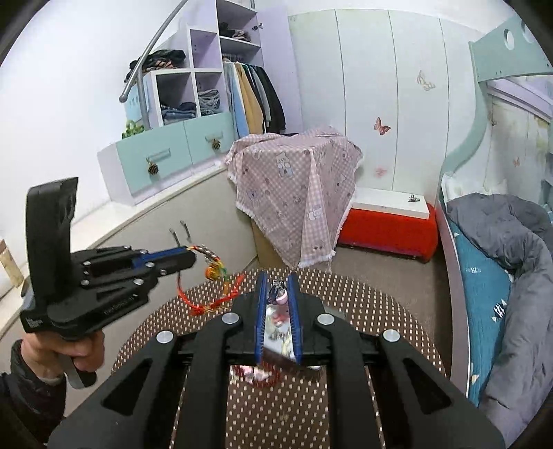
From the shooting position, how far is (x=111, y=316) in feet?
0.326

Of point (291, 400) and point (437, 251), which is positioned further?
point (437, 251)

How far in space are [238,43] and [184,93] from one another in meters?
0.606

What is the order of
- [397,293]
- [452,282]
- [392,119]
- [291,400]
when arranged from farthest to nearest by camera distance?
[392,119]
[397,293]
[452,282]
[291,400]

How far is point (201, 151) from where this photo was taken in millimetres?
1020

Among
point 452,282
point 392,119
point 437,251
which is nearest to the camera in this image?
point 452,282

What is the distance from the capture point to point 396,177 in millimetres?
1387

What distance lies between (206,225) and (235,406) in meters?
0.900

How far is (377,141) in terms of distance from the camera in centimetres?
132.9

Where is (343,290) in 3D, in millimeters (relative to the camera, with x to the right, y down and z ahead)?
(126, 122, 372)

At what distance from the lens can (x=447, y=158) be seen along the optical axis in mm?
1087

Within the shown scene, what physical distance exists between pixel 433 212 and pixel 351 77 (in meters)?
1.120

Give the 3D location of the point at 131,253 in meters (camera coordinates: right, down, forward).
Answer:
(-0.138, 0.027, 0.170)

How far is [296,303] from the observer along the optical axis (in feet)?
0.296

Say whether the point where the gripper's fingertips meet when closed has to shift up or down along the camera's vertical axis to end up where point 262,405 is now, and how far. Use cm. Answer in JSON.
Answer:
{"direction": "down", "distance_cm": 20.7}

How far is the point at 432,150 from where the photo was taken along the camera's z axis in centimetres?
114.0

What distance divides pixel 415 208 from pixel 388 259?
416 millimetres

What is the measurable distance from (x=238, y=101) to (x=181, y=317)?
3.864ft

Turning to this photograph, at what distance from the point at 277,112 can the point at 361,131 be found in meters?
0.619

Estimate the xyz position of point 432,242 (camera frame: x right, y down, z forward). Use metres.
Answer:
(1.039, 0.114, 1.137)

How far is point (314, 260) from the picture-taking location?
3.376 ft

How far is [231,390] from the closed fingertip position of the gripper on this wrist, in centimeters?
23.4

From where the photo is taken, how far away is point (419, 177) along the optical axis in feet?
4.232

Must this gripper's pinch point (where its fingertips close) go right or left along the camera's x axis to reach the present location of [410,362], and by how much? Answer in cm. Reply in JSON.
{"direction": "right", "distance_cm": 4.5}

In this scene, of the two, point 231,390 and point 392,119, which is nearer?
point 231,390

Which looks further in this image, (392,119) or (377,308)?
(392,119)

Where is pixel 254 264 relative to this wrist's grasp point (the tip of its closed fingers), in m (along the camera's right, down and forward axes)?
(-0.147, 0.232, 1.339)
